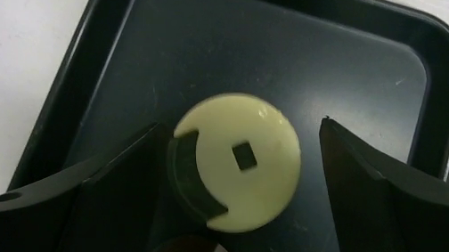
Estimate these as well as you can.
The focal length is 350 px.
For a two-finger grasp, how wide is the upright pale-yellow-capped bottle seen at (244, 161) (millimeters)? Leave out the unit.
46
